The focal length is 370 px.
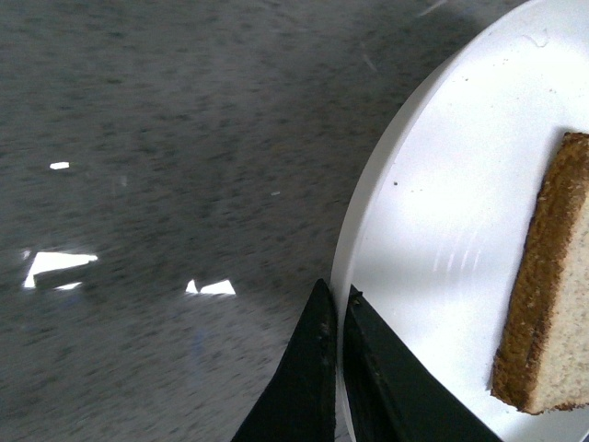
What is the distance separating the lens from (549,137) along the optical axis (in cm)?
14.2

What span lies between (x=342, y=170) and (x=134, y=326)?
0.352 ft

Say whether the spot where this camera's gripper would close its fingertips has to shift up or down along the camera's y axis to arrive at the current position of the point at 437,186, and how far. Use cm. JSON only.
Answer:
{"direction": "up", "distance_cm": 3.2}

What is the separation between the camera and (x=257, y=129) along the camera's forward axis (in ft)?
0.487

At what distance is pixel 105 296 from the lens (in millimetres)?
133

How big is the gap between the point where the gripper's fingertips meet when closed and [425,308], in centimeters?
4.6

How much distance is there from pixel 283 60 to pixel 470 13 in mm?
111

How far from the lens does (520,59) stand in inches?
4.84

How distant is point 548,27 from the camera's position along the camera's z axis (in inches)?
4.75

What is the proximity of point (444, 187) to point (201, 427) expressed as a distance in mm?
135

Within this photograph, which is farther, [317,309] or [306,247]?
[306,247]

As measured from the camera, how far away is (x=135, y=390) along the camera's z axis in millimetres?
141

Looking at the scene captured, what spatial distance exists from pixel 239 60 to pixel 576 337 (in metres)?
0.174

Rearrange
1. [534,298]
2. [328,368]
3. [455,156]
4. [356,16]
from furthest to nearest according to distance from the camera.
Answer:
[356,16], [534,298], [455,156], [328,368]

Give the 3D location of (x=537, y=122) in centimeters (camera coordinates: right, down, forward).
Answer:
(9.1, -3.9, 13.7)

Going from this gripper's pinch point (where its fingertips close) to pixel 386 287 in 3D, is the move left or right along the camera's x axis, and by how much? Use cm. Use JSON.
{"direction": "right", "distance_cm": 1.9}

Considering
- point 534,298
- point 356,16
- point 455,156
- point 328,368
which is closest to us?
point 328,368

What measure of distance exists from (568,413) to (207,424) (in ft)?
0.517

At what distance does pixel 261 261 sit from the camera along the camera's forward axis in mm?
156

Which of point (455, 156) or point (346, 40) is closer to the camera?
point (455, 156)

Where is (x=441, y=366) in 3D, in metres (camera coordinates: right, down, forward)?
(0.054, 0.052, 0.135)

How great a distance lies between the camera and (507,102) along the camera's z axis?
127mm

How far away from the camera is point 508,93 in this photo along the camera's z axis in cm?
12.6

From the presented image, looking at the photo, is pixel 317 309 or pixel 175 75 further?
pixel 175 75

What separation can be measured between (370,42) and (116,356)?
0.169 meters

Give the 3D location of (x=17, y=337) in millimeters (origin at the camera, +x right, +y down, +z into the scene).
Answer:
(-94, 38, 123)

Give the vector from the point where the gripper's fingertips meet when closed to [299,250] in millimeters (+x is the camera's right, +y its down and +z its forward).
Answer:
(-8, -8, 60)
